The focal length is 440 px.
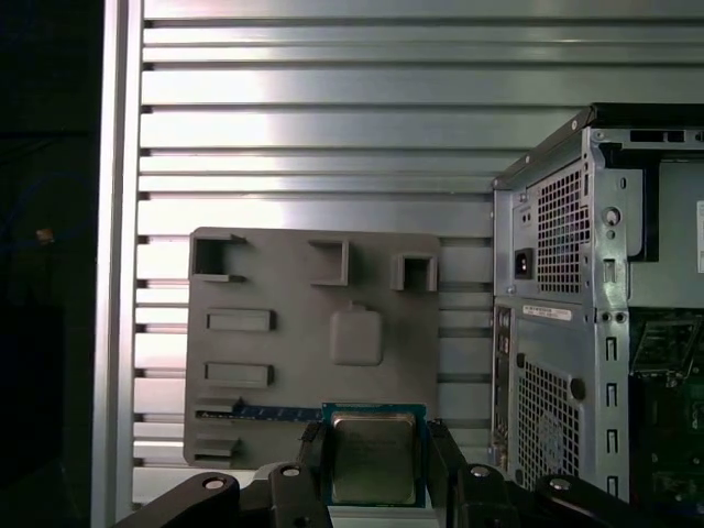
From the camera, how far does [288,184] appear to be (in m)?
0.391

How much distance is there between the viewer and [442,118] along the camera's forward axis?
38.9 cm

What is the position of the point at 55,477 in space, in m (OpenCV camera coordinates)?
(-0.853, 0.600, 1.235)

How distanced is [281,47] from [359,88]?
0.081 meters

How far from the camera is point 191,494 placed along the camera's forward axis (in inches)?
3.80

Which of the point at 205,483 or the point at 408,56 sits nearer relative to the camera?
the point at 205,483

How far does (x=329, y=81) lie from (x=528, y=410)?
1.038ft

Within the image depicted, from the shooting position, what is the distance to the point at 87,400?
124.1 centimetres

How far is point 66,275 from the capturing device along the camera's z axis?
126.0 centimetres

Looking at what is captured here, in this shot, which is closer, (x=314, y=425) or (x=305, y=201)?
(x=314, y=425)

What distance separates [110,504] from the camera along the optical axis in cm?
38.2

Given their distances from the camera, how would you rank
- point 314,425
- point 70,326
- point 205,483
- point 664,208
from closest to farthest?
point 205,483 → point 314,425 → point 664,208 → point 70,326

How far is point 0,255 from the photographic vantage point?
4.143 feet

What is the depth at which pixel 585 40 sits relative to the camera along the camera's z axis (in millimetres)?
388

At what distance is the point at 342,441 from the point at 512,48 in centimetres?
38.2

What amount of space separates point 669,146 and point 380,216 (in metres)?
0.218

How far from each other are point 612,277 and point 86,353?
1.393m

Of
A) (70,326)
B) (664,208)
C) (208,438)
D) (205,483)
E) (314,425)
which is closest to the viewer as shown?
(205,483)

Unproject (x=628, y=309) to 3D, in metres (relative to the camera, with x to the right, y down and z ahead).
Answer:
(0.146, 0.021, 0.228)

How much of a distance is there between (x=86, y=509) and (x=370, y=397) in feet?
4.225

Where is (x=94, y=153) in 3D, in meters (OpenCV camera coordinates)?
(-0.764, -0.342, 1.274)

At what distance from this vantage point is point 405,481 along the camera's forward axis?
0.149m

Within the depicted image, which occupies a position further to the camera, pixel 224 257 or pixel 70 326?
pixel 70 326
